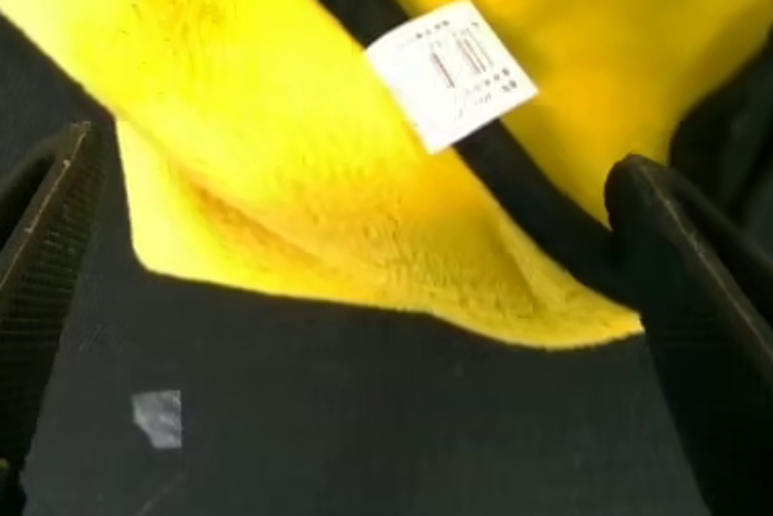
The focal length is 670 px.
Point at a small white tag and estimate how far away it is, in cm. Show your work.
Pixel: (451, 72)
Opposite edges: (416, 19), (484, 122)
Apparent size = √((484 − 416)² + (122 − 19)²) = 123 px
True size ≈ 2.7 cm
Distance = focal length × true size ÷ apparent size = 670 × 2.7 ÷ 123 = 14.7 cm
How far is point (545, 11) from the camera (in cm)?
15.3
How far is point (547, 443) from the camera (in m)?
0.224
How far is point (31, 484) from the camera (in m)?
0.249
